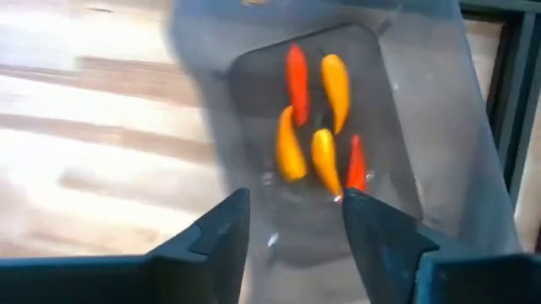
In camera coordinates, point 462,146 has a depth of 20.5 centimeters.
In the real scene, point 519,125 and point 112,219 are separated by 32.0 centimeters, point to point.
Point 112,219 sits 22.6 centimeters from the camera.
